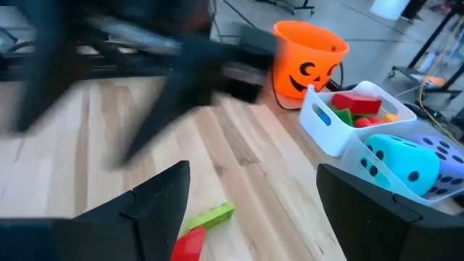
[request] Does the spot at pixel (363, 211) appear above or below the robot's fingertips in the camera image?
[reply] below
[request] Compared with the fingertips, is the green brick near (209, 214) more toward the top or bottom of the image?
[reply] bottom
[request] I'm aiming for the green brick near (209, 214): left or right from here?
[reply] left
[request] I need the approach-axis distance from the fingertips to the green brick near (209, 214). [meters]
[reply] roughly 0.142 m
